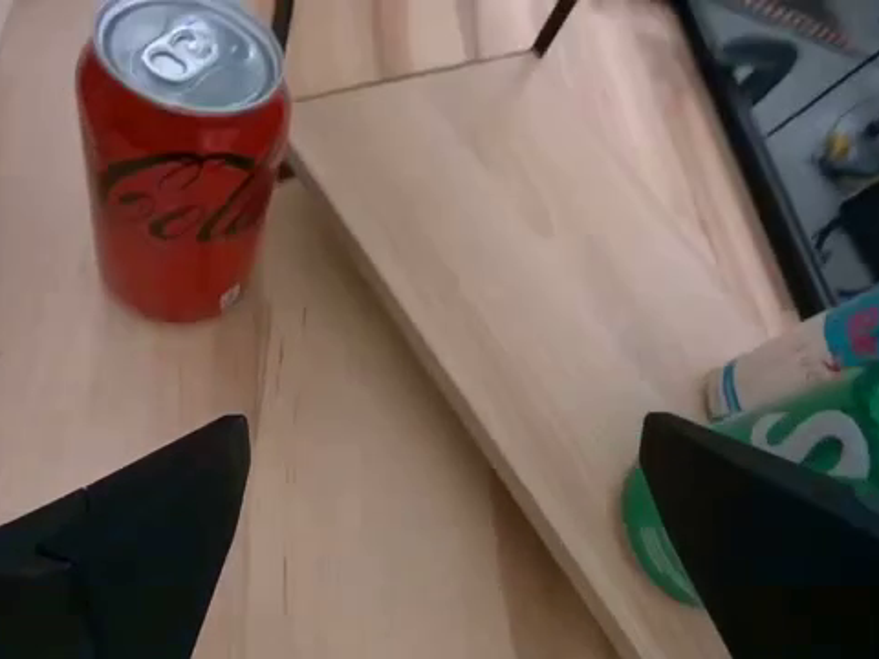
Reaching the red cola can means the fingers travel 7.4 centimeters to the left, 4.3 centimeters up and 8.8 centimeters forward.
